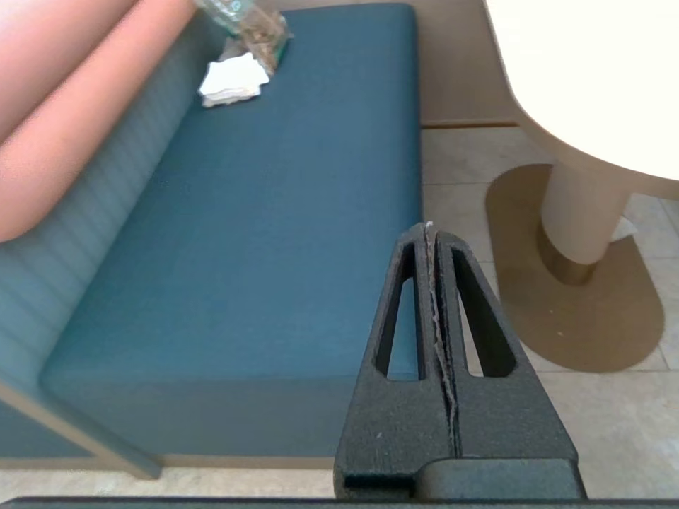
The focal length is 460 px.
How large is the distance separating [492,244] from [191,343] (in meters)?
0.907

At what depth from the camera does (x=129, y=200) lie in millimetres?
836

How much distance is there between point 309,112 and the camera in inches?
38.06

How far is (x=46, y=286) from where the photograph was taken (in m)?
0.646

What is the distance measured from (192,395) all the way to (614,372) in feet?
2.936

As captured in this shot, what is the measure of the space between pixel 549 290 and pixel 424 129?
78.4cm

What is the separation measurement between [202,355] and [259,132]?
499 mm

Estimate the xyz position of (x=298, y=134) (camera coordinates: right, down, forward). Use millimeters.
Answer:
(-78, -234, 916)

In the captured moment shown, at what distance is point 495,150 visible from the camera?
1.525 metres

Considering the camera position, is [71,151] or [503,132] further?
[503,132]

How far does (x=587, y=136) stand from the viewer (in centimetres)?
37.0

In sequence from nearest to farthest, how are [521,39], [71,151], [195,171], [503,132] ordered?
[521,39] < [71,151] < [195,171] < [503,132]

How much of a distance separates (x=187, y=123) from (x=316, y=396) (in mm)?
666

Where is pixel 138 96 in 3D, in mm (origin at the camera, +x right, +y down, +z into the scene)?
(-364, -288, 881)

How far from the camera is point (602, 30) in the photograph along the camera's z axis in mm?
490

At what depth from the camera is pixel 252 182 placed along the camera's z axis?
2.729 feet

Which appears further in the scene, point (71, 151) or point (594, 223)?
point (594, 223)

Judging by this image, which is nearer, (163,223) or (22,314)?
(22,314)

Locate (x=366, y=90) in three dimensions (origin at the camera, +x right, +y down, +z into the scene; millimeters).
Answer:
(59, -352, 995)

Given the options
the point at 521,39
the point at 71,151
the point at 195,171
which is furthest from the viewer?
the point at 195,171

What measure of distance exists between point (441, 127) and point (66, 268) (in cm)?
130.6

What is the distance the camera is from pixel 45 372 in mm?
628

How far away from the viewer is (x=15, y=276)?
0.601m
